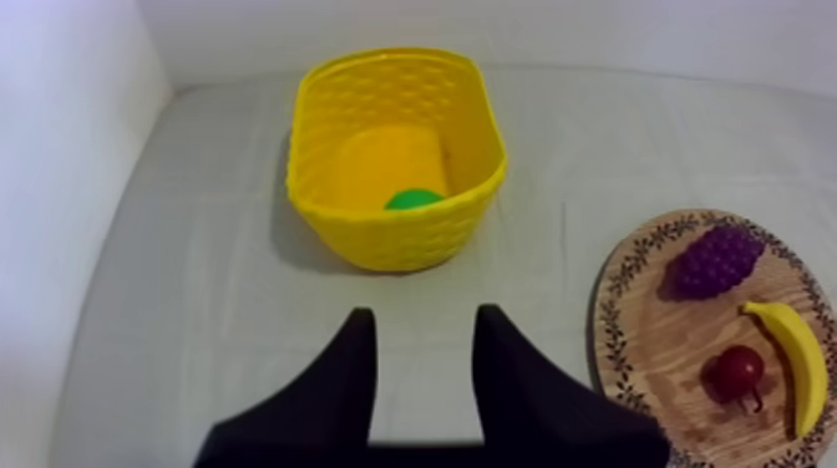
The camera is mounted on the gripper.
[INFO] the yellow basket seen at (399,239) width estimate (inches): 7.8
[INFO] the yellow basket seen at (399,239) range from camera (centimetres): 41.3
